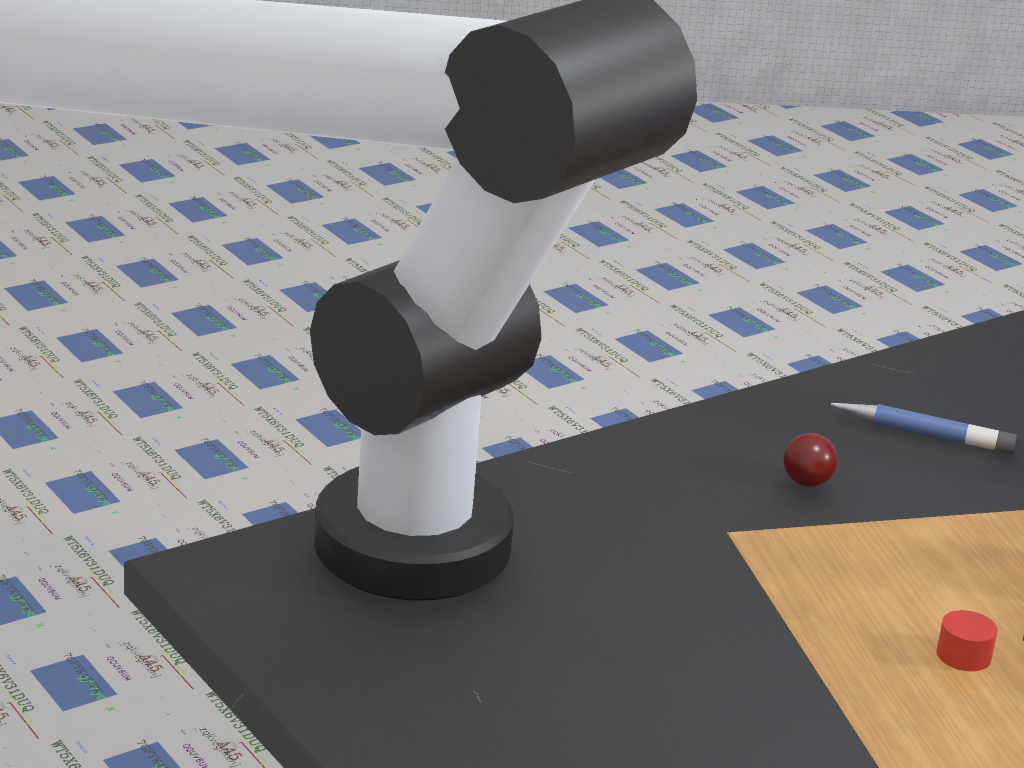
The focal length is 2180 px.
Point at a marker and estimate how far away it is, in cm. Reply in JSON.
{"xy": [934, 426], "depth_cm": 167.8}
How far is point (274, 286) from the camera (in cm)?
332.9
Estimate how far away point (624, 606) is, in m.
1.442
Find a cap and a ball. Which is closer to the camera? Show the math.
Cap: at (966, 640), depth ≈ 139.4 cm
Ball: at (810, 459), depth ≈ 157.9 cm
Depths: 139.4 < 157.9
Answer: cap
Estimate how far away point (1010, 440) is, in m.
1.663
